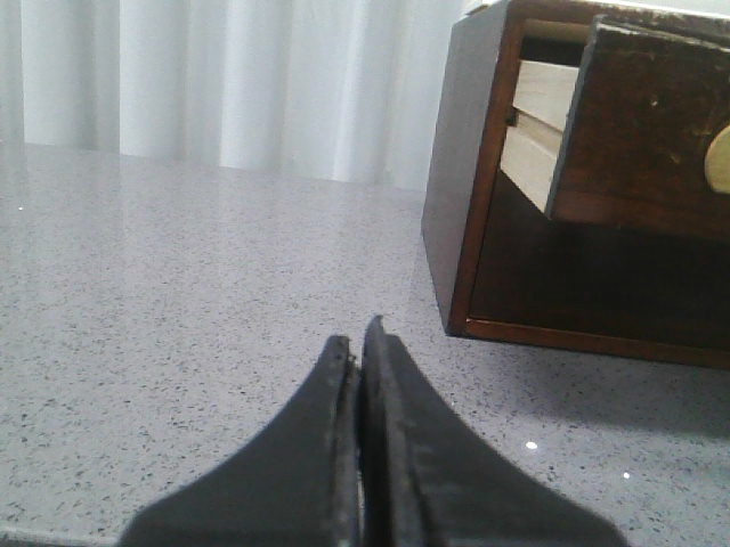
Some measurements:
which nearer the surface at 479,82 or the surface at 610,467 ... The surface at 610,467
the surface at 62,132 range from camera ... 776 mm
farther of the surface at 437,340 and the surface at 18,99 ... The surface at 18,99
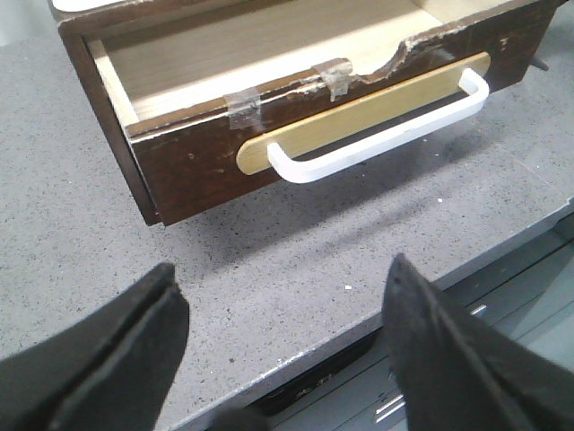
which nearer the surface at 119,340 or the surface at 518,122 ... The surface at 119,340
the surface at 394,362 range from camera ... 107 mm
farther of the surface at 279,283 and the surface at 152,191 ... The surface at 279,283
